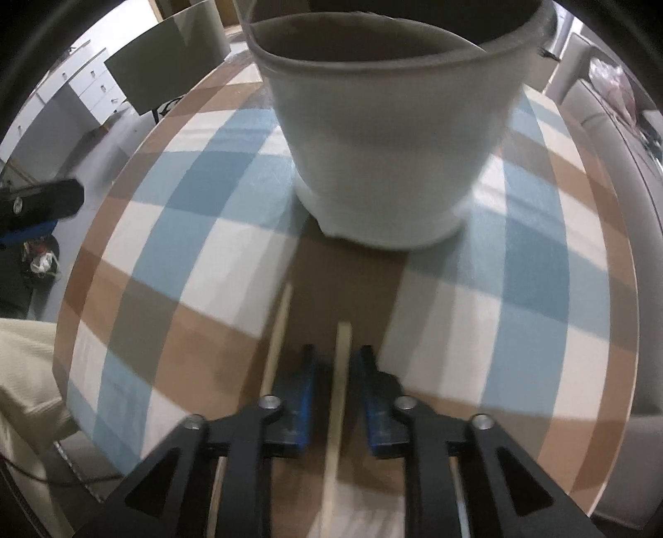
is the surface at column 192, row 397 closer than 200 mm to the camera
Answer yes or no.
Yes.
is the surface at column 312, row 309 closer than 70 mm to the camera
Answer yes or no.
No.
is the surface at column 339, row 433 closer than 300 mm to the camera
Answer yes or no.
Yes.
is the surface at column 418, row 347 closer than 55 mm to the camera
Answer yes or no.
No.
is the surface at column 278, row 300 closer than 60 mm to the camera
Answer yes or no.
No.
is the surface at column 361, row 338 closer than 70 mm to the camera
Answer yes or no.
No.
